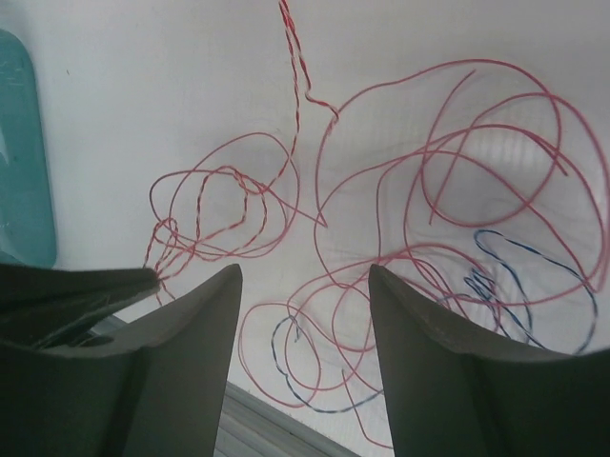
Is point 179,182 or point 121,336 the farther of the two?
point 179,182

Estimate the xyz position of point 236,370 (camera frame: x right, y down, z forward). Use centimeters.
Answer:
(-6.1, 12.2, 32.8)

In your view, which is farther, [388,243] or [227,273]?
[388,243]

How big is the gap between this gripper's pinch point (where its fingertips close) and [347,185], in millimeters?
99

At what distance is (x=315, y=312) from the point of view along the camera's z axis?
0.871 ft

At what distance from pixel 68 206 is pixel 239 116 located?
12.05 inches

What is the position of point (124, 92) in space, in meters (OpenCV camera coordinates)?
(-0.169, -0.131, 0.344)

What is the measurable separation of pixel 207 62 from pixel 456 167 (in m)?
0.198

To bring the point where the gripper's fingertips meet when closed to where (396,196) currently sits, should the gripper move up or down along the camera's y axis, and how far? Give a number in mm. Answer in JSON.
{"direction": "up", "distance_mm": 39}

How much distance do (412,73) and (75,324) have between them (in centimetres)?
19.9

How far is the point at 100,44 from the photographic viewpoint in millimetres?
351

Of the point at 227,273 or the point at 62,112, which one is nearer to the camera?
the point at 227,273

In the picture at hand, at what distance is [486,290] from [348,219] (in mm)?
89

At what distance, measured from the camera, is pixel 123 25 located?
0.326 meters

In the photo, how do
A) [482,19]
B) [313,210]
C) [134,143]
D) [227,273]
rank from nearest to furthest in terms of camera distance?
[227,273], [482,19], [313,210], [134,143]

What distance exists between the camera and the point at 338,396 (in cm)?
26.8

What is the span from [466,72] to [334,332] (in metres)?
0.178

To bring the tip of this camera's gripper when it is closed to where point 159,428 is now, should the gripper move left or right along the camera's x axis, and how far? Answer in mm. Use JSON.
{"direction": "left", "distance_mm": 27}

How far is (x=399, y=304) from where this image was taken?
102 millimetres

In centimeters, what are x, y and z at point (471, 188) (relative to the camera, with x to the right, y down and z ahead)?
(8.5, -2.3, 19.2)

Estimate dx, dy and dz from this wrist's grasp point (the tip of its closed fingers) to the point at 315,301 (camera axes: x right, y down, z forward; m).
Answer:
(0.008, 0.030, 0.114)

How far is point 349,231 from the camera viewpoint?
237mm

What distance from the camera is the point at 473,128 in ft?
0.609

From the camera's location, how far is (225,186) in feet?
0.956

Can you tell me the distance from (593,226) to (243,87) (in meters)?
0.223

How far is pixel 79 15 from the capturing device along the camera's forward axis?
0.361 m

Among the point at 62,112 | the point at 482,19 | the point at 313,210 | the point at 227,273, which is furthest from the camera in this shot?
the point at 62,112
